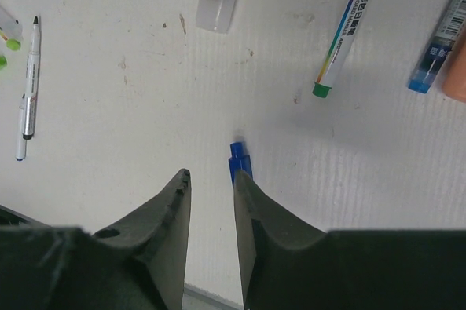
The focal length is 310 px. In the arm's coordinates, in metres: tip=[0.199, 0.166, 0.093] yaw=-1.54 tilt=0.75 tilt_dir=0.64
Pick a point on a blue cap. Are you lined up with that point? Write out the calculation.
Blue cap: pixel (239, 161)
Going straight down, the gripper lands at: (264, 137)
Gap right in the image ≈ -0.015 m
Gap up in the image ≈ -0.018 m
Image right, in the arm's axes = (cos(yaw), sin(yaw)) = (cos(-1.54), sin(-1.54)) = (0.031, -1.000)
Image up, in the arm's axes = (-sin(yaw), cos(yaw)) = (1.000, 0.031)
Move = gap right · image right + gap up · image up = -0.015 · (0.031, -1.000) + (-0.018) · (1.000, 0.031) = (-0.018, 0.014) m
New position = tip + move = (0.199, 0.166) + (-0.018, 0.014) = (0.181, 0.180) m
Length of the move = √((-0.018)² + 0.014²) = 0.023 m
Lined up (within 0.02 m)? 0.023 ≥ 0.02, so no
